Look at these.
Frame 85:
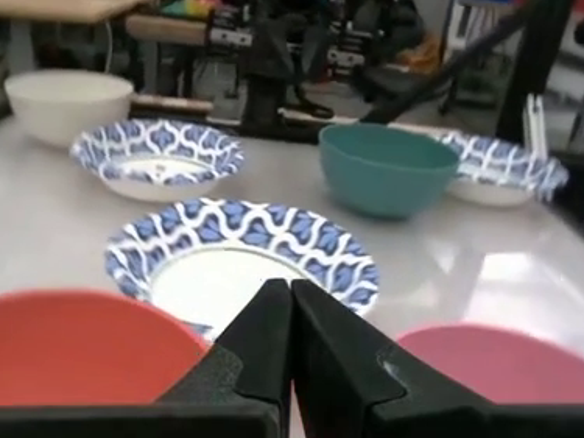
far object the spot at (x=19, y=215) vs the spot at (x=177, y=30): The spot at (x=177, y=30).
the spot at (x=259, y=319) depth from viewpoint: 8.5 centimeters.
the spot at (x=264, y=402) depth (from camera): 5.8 centimeters.
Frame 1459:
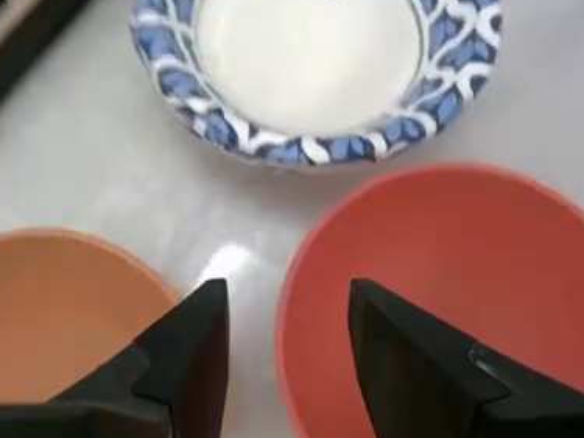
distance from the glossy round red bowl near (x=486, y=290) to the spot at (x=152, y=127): 20.1 centimeters.
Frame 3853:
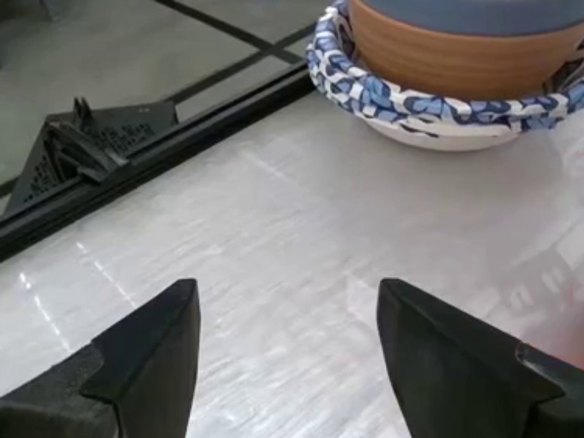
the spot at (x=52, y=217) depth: 31.3 centimeters.
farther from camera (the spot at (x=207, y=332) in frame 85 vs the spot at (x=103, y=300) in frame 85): The spot at (x=207, y=332) in frame 85.
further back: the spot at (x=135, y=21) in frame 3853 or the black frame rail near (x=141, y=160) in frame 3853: The spot at (x=135, y=21) in frame 3853.
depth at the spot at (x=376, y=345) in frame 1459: 9.0 centimeters.
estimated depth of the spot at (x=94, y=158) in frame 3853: 32.7 centimeters.
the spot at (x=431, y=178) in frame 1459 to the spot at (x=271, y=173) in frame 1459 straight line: 9.8 centimeters.
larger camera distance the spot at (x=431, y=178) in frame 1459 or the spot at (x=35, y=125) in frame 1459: The spot at (x=35, y=125) in frame 1459.
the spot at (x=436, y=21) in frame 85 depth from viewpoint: 259.5 centimeters.
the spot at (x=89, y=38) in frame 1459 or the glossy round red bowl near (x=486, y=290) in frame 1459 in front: The glossy round red bowl near (x=486, y=290) in frame 1459.
